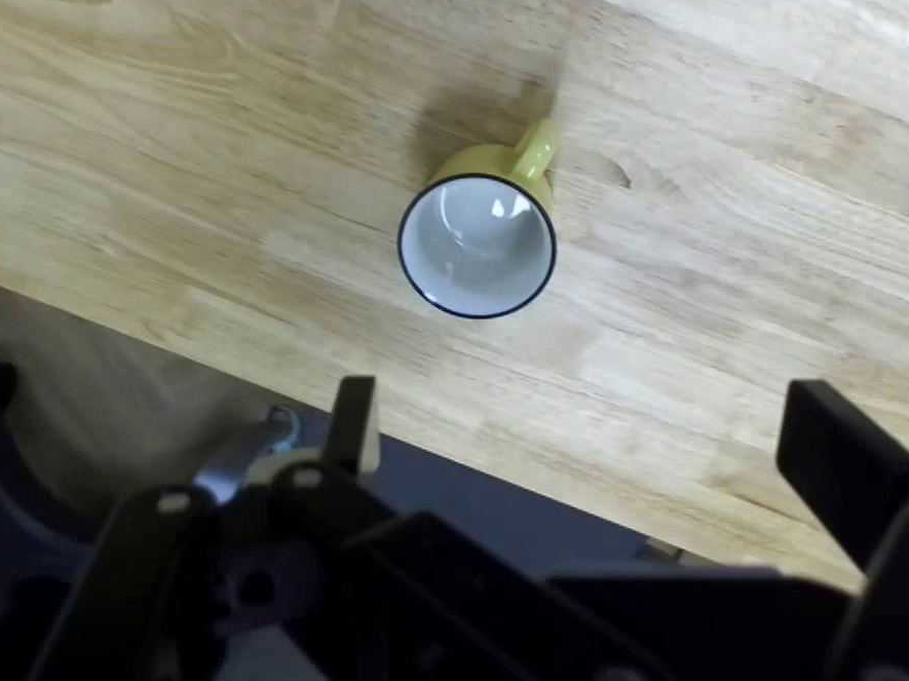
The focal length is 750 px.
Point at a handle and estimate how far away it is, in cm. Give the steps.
Pixel: (536, 148)
Opposite edges: (518, 177), (552, 125)
Size in the image = √((552 - 518)² + (177 - 125)²) = 62 px
True size ≈ 3.6 cm
Distance = focal length · true size / size in the image = 750 · 3.6 / 62 = 43.5 cm
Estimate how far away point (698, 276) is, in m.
0.532
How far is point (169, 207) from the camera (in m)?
0.573
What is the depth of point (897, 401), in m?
0.553
